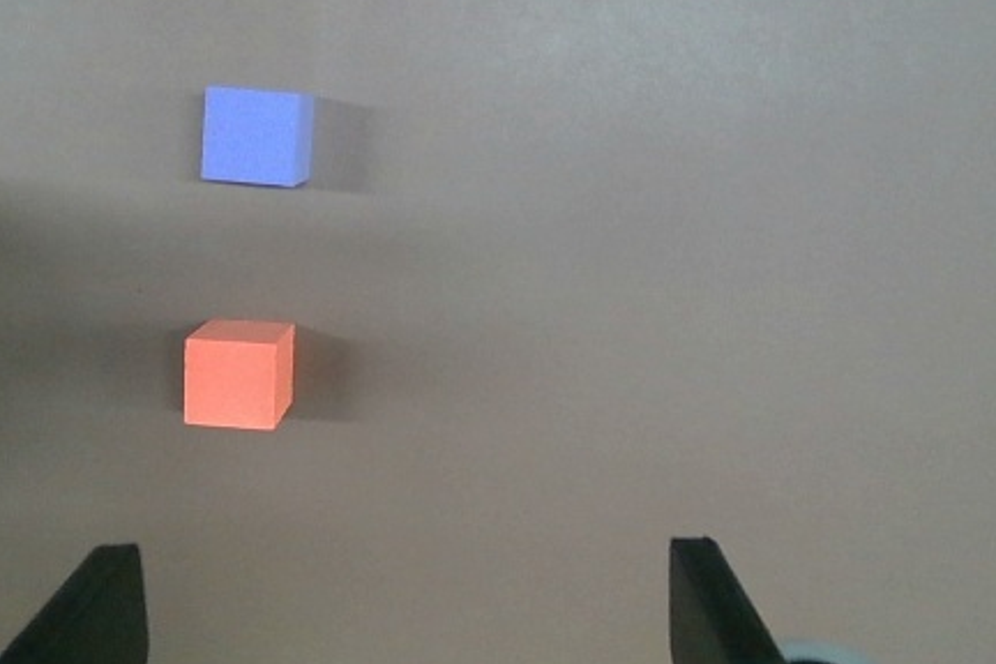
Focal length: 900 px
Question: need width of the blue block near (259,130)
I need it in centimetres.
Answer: 6.7cm

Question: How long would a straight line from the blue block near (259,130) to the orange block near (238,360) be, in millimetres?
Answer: 155mm

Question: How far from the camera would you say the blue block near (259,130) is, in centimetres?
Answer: 57.0cm

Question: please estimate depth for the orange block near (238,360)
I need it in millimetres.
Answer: 597mm

